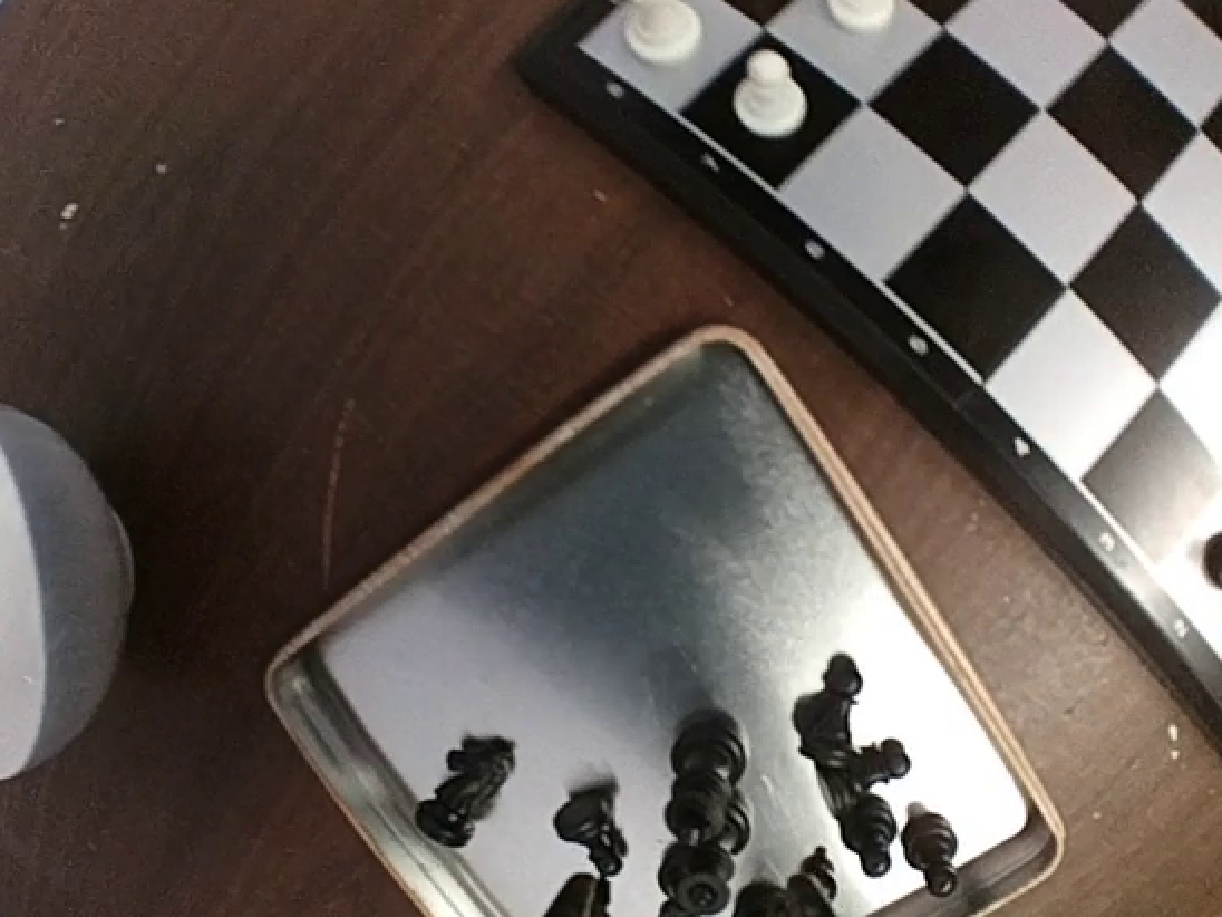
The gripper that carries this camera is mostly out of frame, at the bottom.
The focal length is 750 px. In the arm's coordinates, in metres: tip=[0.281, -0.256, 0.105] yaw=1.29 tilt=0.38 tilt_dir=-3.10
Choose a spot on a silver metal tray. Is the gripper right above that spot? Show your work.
Silver metal tray: pixel (679, 558)
Going straight down, the gripper lands at: (738, 704)
Gap right in the picture: about -0.016 m
Gap up in the picture: about 0.037 m
Picture right, in the arm's axes = (cos(yaw), sin(yaw)) = (cos(1.29), sin(1.29)) = (0.277, 0.961)
Picture up, in the arm's axes = (-sin(yaw), cos(yaw)) = (-0.961, 0.277)
Move = gap right * picture right + gap up * picture up = -0.016 * (0.277, 0.961) + 0.037 * (-0.961, 0.277) = (-0.040, -0.005) m
Goal = tip + move = (0.281, -0.256) + (-0.040, -0.005) = (0.241, -0.261) m
Distance to move = sqrt((-0.040)^2 + (-0.005)^2) = 0.040 m
Lined up (within 0.02 m)? 0.040 >= 0.02, so no
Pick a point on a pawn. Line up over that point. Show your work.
Pawn: pixel (768, 101)
Going straight down, the gripper lands at: (738, 704)
Gap right in the picture: about 0.007 m
Gap up in the picture: about 0.144 m
Picture right, in the arm's axes = (cos(yaw), sin(yaw)) = (cos(1.29), sin(1.29)) = (0.277, 0.961)
Picture up, in the arm's axes = (-sin(yaw), cos(yaw)) = (-0.961, 0.277)
Move = gap right * picture right + gap up * picture up = 0.007 * (0.277, 0.961) + 0.144 * (-0.961, 0.277) = (-0.136, 0.047) m
Goal = tip + move = (0.281, -0.256) + (-0.136, 0.047) = (0.145, -0.209) m
Distance to move = sqrt((-0.136)^2 + 0.047^2) = 0.144 m
Lined up to begin with (within 0.02 m)? 0.144 >= 0.02, so no
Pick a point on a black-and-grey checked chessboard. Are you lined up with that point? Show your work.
Black-and-grey checked chessboard: pixel (1071, 197)
Going straight down, the gripper lands at: (738, 704)
Gap right in the picture: about 0.080 m
Gap up in the picture: about 0.126 m
Picture right, in the arm's axes = (cos(yaw), sin(yaw)) = (cos(1.29), sin(1.29)) = (0.277, 0.961)
Picture up, in the arm's axes = (-sin(yaw), cos(yaw)) = (-0.961, 0.277)
Move = gap right * picture right + gap up * picture up = 0.080 * (0.277, 0.961) + 0.126 * (-0.961, 0.277) = (-0.099, 0.112) m
Goal = tip + move = (0.281, -0.256) + (-0.099, 0.112) = (0.182, -0.144) m
Distance to move = sqrt((-0.099)^2 + 0.112^2) = 0.149 m
Lined up (within 0.02 m)? 0.149 >= 0.02, so no
